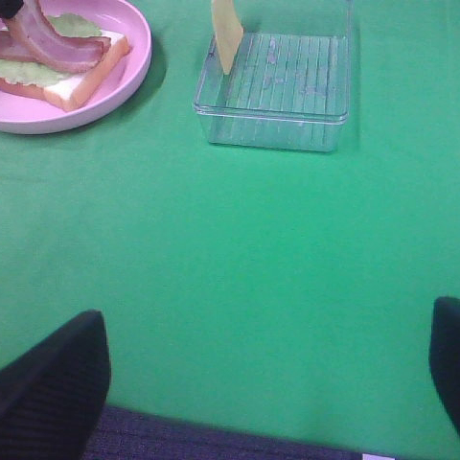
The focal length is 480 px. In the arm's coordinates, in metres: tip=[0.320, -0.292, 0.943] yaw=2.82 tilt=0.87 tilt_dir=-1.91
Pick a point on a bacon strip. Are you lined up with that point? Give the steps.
Bacon strip: at (72, 55)
Going straight down, the gripper lands at: (243, 423)
Error right in the image ~ -0.174 m
Error up in the image ~ 0.335 m
Image right, in the arm's axes = (cos(yaw), sin(yaw)) = (cos(2.82), sin(2.82)) = (-0.949, 0.316)
Image up, in the arm's axes = (-sin(yaw), cos(yaw)) = (-0.316, -0.949)
Move = error right * image right + error up * image up = -0.174 * (-0.949, 0.316) + 0.335 * (-0.316, -0.949) = (0.059, -0.373) m
Target = tip + move = (0.320, -0.292) + (0.059, -0.373) = (0.379, -0.665) m
Length of the move = sqrt(0.059**2 + (-0.373)**2) = 0.378 m
Lined up (within 0.02 m)? 0.378 >= 0.02, so no
